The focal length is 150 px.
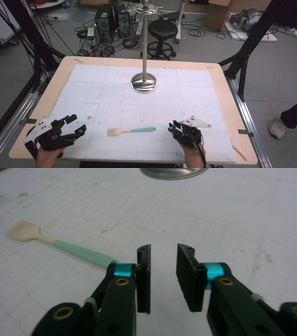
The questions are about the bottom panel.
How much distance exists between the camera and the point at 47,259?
0.640ft

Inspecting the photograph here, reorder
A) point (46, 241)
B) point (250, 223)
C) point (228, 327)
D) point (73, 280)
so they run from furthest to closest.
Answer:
point (46, 241) → point (250, 223) → point (73, 280) → point (228, 327)

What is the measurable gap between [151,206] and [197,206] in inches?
2.72

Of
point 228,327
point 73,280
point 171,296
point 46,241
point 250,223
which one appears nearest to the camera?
point 228,327

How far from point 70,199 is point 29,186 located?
0.141 metres

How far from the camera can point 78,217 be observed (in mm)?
242

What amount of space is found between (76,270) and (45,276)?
37 mm

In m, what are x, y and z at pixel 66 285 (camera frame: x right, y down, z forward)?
(-0.091, 0.038, 0.168)

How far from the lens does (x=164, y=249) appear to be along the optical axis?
0.600 feet

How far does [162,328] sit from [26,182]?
0.435m

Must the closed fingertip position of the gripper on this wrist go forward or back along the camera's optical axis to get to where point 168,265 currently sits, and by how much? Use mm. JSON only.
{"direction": "forward", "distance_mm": 56}

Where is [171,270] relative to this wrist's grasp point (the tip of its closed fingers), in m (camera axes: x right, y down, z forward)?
(0.016, 0.013, 0.052)

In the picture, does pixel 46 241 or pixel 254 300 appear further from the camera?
pixel 46 241

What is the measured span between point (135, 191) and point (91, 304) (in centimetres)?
24.1

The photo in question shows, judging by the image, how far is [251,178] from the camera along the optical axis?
252 mm

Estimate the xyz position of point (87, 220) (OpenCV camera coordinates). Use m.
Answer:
(-0.095, -0.048, 0.235)

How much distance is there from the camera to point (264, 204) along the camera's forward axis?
210mm

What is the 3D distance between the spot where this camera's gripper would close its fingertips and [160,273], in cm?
5.4

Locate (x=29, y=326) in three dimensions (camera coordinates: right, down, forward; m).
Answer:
(-0.115, 0.072, 0.146)

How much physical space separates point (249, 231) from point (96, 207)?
225 millimetres

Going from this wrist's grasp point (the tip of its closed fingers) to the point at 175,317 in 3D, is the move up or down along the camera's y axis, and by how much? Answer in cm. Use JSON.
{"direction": "down", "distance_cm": 5.2}

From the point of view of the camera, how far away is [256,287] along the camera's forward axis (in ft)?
0.467

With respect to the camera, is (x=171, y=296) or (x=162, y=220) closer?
(x=171, y=296)

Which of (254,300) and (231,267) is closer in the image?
(254,300)

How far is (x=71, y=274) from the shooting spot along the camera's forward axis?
17.7 cm

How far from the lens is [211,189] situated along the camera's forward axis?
245 mm

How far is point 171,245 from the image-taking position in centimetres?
18.5
